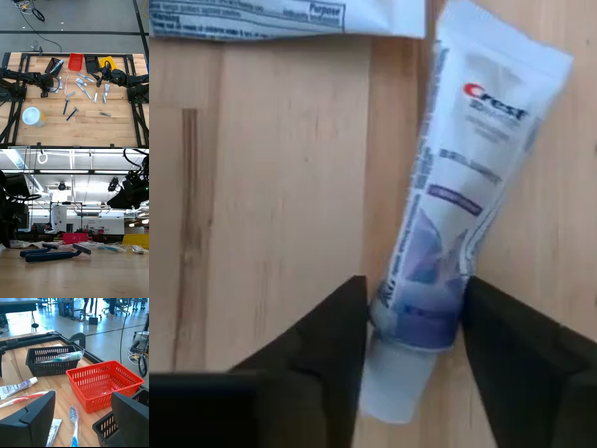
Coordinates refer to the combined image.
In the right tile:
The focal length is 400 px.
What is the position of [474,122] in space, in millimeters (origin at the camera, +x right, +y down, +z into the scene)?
(23, -23, 91)

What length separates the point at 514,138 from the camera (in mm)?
94

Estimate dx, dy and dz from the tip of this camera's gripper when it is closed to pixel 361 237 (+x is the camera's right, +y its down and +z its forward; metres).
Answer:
(-0.015, -0.016, 0.003)

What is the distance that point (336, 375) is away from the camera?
0.069 metres

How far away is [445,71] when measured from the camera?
0.300ft

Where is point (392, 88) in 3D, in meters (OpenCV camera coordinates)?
(0.005, -0.037, 0.112)

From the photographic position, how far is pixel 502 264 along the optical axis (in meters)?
0.110

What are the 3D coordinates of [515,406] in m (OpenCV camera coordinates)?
(0.026, 0.033, 0.072)

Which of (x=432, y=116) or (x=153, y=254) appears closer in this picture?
(x=432, y=116)

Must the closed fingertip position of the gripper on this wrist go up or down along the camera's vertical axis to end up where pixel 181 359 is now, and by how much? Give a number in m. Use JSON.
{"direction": "down", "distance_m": 0.019}

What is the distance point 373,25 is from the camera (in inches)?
3.88

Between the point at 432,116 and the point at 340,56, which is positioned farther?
the point at 340,56

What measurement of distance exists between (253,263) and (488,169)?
68 mm

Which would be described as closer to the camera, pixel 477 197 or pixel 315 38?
pixel 477 197

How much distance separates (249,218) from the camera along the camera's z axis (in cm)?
11.4

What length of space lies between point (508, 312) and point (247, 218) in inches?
2.91

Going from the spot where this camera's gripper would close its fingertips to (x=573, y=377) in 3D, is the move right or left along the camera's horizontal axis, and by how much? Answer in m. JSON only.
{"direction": "right", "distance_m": 0.017}

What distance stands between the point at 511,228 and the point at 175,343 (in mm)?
101

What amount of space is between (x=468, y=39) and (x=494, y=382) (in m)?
0.076

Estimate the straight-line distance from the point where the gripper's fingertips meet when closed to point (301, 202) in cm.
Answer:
4.1

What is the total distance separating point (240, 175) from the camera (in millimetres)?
115

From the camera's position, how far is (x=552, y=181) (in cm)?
10.9

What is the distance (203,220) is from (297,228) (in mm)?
27

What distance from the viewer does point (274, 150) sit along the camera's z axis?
0.114m

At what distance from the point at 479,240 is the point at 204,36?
9.1 centimetres
